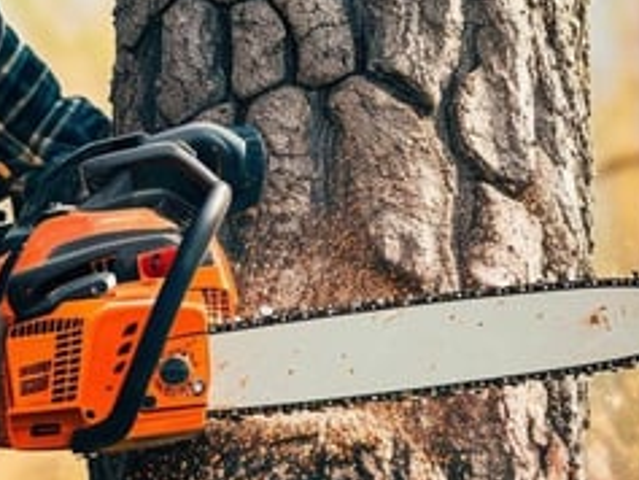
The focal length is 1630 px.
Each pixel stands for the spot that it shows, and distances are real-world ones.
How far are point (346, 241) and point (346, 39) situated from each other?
1.18 feet

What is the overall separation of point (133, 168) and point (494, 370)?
69 centimetres

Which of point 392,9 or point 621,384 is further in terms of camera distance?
point 621,384

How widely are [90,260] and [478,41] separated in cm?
84

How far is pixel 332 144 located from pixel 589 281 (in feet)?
1.68

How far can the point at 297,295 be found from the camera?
2.82 meters

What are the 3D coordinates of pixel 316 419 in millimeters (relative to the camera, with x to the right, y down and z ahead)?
(-5, 299, 2731)

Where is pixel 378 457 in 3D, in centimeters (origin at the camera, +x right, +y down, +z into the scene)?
(10, 35, 267)

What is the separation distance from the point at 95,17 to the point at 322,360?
922 centimetres

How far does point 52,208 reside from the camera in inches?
105

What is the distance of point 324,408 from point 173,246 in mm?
391

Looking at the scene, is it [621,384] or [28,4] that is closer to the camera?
[621,384]

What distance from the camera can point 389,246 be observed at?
279 cm

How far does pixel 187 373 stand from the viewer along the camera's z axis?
101 inches

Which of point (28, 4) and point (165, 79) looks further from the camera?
point (28, 4)

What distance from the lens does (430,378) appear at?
2.69 m

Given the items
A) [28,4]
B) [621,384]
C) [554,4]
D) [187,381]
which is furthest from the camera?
[28,4]

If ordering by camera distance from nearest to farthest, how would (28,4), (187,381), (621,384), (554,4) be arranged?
(187,381) → (554,4) → (621,384) → (28,4)

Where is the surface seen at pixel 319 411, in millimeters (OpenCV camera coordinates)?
(0, 288, 2749)

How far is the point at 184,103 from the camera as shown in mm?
2949

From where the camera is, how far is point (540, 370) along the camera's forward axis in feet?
8.94

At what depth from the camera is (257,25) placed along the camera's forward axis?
2901 millimetres

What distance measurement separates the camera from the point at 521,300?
2.69 m
